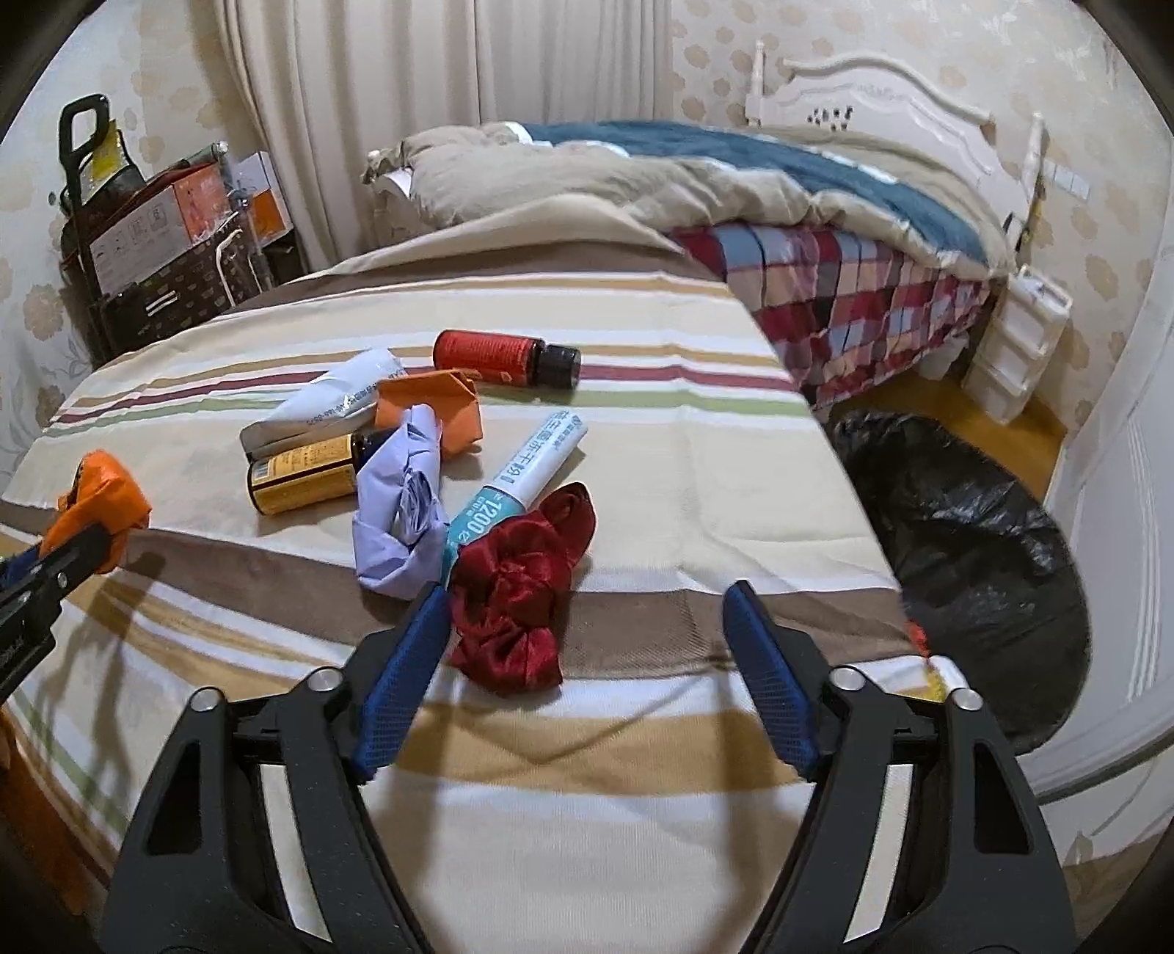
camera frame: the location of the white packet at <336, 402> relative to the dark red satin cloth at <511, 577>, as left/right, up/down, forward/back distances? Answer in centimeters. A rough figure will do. left: 9 cm / up: 6 cm / forward: 6 cm
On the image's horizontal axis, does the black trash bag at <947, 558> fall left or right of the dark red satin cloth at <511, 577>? right
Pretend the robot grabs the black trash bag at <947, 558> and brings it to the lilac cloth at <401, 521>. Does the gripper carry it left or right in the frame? left
